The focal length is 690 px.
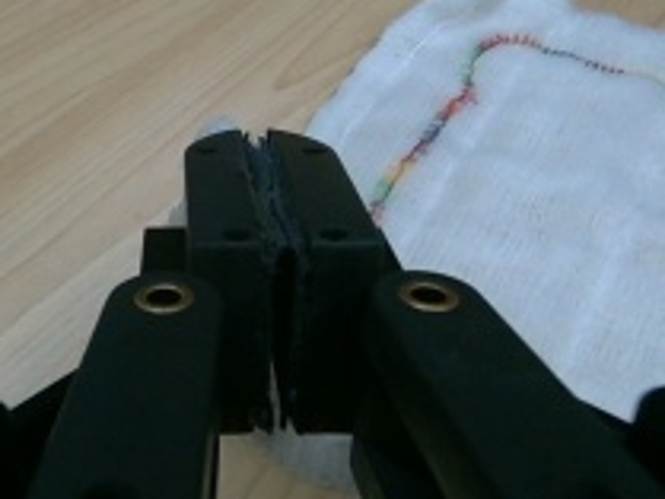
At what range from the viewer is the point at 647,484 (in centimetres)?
5.7

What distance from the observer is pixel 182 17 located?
0.227m

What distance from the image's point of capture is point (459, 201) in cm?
20.3

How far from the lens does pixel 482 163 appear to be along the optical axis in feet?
0.692

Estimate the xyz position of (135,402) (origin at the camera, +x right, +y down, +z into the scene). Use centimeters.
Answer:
(-1.7, 1.3, 5.8)

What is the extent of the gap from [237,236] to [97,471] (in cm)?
3.4

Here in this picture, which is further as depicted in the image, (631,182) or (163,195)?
(631,182)

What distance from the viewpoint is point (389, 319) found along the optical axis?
73 mm

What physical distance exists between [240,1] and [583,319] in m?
0.147

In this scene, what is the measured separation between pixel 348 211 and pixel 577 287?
0.415 ft

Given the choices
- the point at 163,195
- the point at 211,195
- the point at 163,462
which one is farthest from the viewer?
the point at 163,195

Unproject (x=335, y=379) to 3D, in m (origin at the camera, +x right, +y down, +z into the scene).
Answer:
(0.000, 0.015, 0.084)

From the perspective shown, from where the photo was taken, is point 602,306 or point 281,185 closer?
point 281,185

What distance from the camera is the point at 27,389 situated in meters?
0.159

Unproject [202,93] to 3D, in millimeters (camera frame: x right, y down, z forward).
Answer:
(-41, -49, 212)

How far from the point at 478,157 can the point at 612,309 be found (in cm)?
5.5

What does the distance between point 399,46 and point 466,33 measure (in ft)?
0.078

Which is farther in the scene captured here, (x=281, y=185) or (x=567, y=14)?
(x=567, y=14)

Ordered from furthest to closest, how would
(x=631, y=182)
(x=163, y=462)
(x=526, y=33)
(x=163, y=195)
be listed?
(x=526, y=33)
(x=631, y=182)
(x=163, y=195)
(x=163, y=462)

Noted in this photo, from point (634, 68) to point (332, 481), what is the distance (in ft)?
0.546

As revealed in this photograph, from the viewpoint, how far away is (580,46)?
0.791 ft

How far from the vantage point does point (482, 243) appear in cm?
19.7

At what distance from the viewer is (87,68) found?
21.1cm
